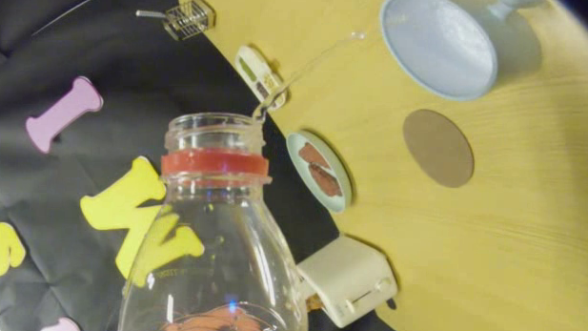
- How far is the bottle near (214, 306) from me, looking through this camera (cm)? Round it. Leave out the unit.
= 6
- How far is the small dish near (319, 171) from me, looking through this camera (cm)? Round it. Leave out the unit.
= 64
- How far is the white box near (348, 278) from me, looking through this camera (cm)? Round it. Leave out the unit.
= 53
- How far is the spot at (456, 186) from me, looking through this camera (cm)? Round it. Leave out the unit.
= 30
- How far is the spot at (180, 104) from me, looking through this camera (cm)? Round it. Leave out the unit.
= 82
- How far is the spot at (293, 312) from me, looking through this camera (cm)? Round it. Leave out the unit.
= 8
